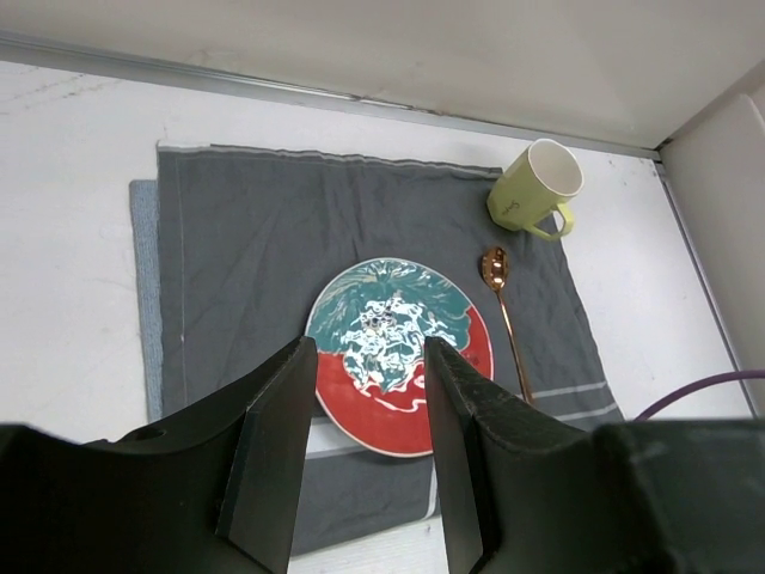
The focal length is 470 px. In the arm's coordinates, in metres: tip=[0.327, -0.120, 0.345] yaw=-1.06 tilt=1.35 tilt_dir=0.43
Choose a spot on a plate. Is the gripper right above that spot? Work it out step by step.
Plate: pixel (373, 317)
Going straight down, the gripper lands at: (255, 455)
Offset right in the picture ~ 0.111 m
Offset up in the picture ~ 0.149 m
Picture right, in the arm's axes = (cos(yaw), sin(yaw)) = (cos(-1.06), sin(-1.06)) = (0.489, -0.872)
Picture up, in the arm's axes = (-sin(yaw), cos(yaw)) = (0.872, 0.489)
Move = offset right * picture right + offset up * picture up = 0.111 * (0.489, -0.872) + 0.149 * (0.872, 0.489) = (0.184, -0.024) m
Goal = tip + move = (0.327, -0.120) + (0.184, -0.024) = (0.511, -0.144) m
Length of the move = sqrt(0.184**2 + (-0.024)**2) = 0.186 m
Lined up (within 0.02 m)? 0.186 >= 0.02, so no
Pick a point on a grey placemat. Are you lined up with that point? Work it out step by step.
Grey placemat: pixel (261, 226)
Going straight down, the gripper lands at: (255, 455)
Offset right in the picture ~ -0.021 m
Offset up in the picture ~ 0.236 m
Picture right, in the arm's axes = (cos(yaw), sin(yaw)) = (cos(-1.06), sin(-1.06)) = (0.489, -0.872)
Picture up, in the arm's axes = (-sin(yaw), cos(yaw)) = (0.872, 0.489)
Move = offset right * picture right + offset up * picture up = -0.021 * (0.489, -0.872) + 0.236 * (0.872, 0.489) = (0.196, 0.134) m
Goal = tip + move = (0.327, -0.120) + (0.196, 0.134) = (0.523, 0.014) m
Length of the move = sqrt(0.196**2 + 0.134**2) = 0.237 m
Lined up (within 0.02 m)? 0.237 >= 0.02, so no
